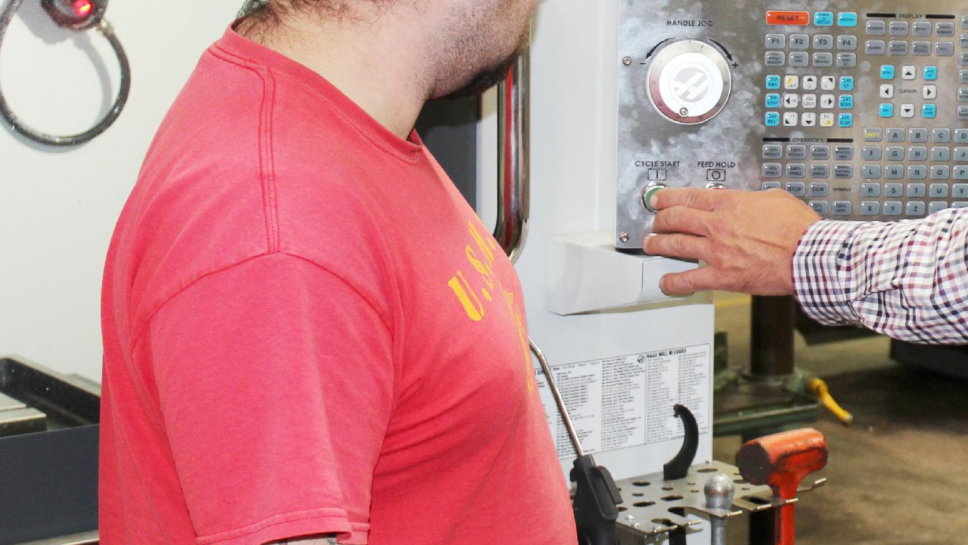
The orange sledgehammer lies at roughly 8 feet from the camera.
Relative to the camera, the instruction placard on machine sits at a depth of 8 feet.
The vector from the surface at (442,7) to the orange sledgehammer seen at (785,482) has a length of 2 feet.
The surface at (442,7) is at a depth of 6 feet.
The distance between the lens and the surface at (582,420) is 8 feet.
The distance between the camera and the surface at (941,179) comes out to 8 feet.
Measured from the camera, the surface at (451,389) is 6 feet away.
Measured point to point, the surface at (451,389) and the surface at (582,420) are 2 feet apart.
